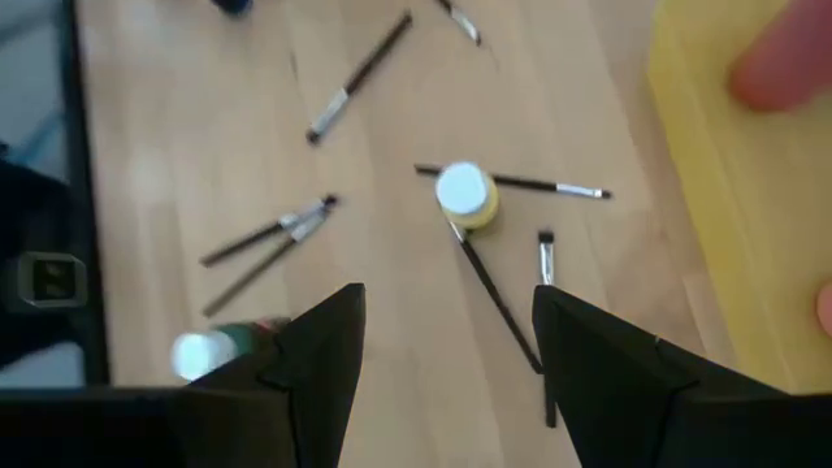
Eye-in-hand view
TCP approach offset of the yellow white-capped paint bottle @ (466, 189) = 11.3 cm
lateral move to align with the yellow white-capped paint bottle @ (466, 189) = right: 1.6 cm
